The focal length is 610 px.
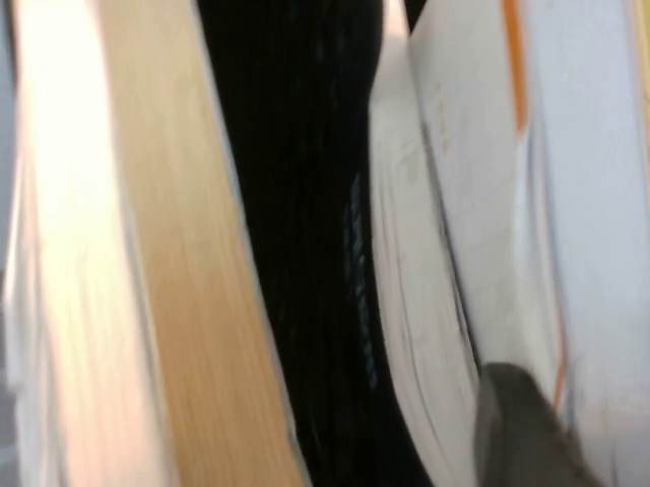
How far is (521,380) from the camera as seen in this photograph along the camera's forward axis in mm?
101

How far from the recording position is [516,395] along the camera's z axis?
0.312 ft

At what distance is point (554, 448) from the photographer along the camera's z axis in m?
0.080
